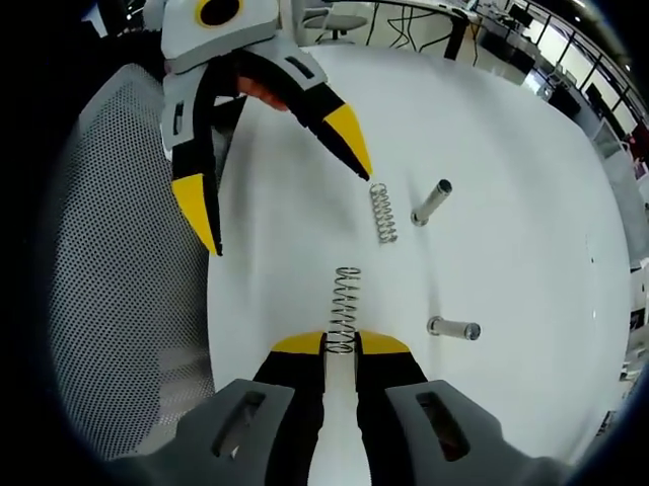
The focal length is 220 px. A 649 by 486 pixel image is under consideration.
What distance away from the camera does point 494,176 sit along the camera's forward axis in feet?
0.67

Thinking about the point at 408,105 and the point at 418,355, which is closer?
the point at 418,355

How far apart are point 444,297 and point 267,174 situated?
206 mm

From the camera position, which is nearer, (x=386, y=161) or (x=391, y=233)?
(x=391, y=233)

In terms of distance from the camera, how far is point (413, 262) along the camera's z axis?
0.575 feet

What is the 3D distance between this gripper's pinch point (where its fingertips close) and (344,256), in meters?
0.07

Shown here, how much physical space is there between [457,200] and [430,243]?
62 mm

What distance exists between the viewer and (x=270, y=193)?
0.20 meters

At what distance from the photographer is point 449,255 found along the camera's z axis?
6.94 inches

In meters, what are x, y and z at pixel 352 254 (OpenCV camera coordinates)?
(0.016, 0.013, 0.179)

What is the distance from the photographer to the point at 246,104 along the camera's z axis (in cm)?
24.7

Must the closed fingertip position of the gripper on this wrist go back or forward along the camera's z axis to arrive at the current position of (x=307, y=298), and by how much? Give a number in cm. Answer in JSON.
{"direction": "forward", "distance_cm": 4.3}

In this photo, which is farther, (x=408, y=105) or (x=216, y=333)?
(x=408, y=105)

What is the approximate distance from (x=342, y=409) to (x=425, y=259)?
5.87 inches

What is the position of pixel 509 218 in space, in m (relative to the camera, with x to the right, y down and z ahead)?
(0.207, -0.025, 0.188)

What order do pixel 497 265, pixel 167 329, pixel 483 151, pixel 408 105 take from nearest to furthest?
pixel 167 329 → pixel 497 265 → pixel 483 151 → pixel 408 105

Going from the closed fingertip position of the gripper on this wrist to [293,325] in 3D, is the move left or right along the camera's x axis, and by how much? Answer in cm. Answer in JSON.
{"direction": "left", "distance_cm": 3.6}

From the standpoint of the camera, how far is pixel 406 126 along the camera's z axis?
22.6 cm

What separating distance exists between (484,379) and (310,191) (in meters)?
0.26

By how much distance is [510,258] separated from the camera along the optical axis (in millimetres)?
173

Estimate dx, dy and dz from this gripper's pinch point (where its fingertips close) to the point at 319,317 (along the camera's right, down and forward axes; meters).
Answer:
(-0.014, 0.000, 0.038)

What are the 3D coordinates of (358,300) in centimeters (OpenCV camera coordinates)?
(2.1, 4.9, 16.7)

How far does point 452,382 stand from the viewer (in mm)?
140

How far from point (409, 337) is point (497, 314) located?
100mm

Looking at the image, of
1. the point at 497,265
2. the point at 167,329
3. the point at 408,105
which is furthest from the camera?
the point at 408,105

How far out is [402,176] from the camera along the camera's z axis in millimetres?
202

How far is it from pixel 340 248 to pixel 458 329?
11.3 cm
